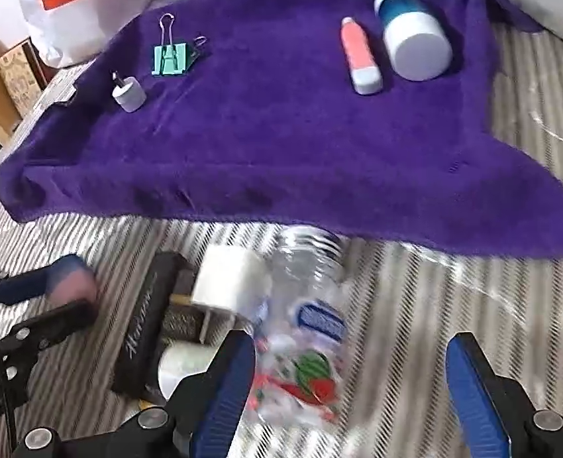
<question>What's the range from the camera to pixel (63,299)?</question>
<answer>Depth: 0.216 metres.</answer>
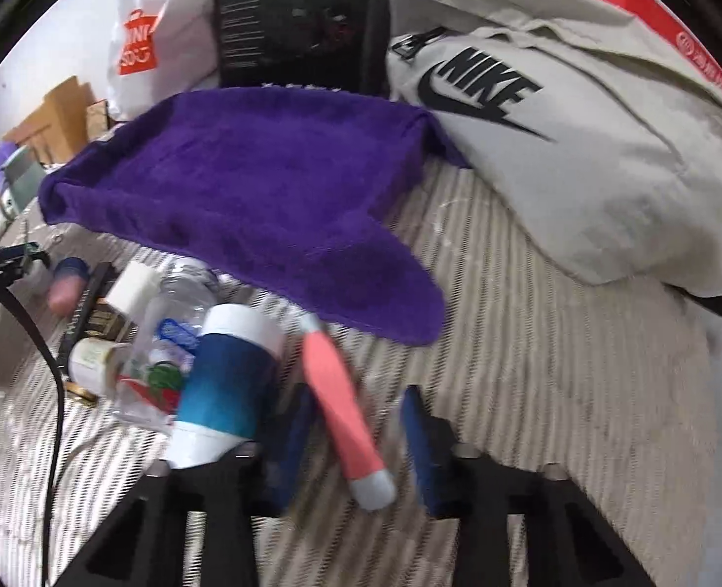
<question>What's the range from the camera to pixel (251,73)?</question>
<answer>Depth: 0.307 metres.</answer>
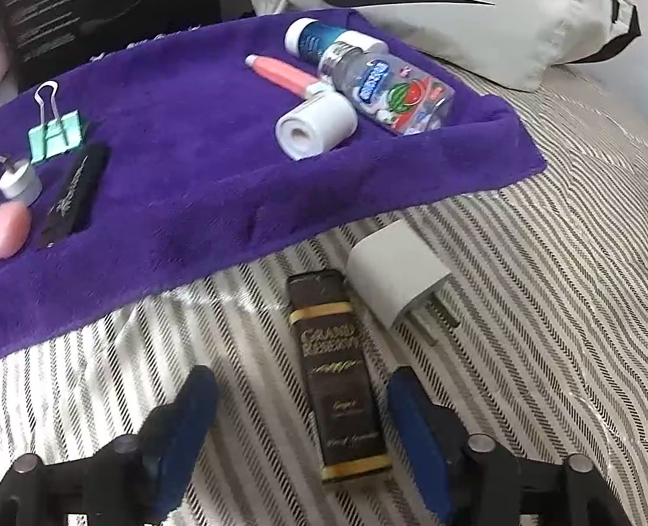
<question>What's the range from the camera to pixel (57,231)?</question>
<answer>Depth: 0.137 metres.</answer>
